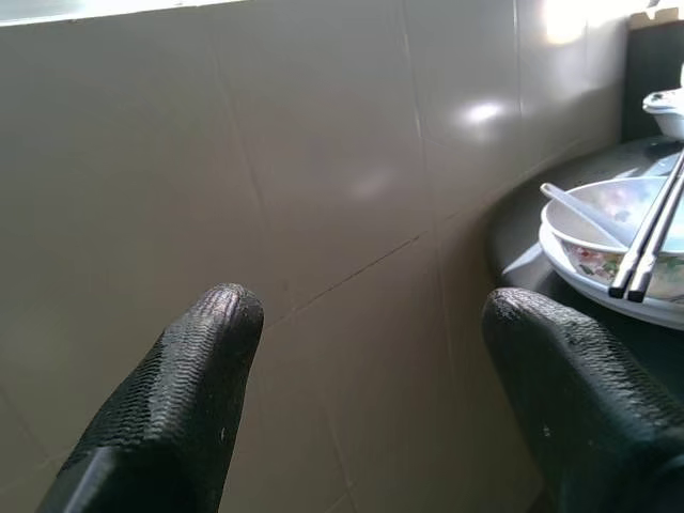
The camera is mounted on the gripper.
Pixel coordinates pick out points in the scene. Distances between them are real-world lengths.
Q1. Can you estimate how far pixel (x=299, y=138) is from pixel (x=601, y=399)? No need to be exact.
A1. I'd say 315 mm.

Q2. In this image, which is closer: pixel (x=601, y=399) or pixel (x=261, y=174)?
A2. That would be pixel (x=601, y=399).

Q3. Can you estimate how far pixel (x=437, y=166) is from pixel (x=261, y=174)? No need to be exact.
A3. About 209 mm.

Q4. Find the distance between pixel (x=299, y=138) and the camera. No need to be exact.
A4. 346 mm, roughly.

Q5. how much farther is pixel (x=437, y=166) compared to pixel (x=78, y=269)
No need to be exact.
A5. Something like 196 mm.

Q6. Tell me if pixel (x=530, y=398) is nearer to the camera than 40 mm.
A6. Nope

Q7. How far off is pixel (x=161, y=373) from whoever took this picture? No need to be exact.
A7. I'd say 65 mm.

